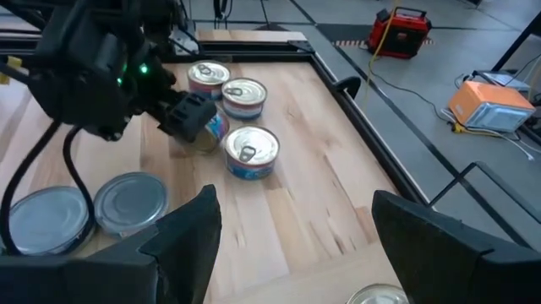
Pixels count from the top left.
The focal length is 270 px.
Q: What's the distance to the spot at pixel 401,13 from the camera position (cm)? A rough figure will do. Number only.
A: 258
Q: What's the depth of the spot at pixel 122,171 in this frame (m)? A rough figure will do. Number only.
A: 0.40
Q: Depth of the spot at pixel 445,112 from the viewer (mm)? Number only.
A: 2223
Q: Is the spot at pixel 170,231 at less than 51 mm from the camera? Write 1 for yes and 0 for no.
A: 0
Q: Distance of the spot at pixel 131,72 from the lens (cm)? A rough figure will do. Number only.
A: 27
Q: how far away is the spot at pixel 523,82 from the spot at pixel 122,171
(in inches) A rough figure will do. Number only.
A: 131
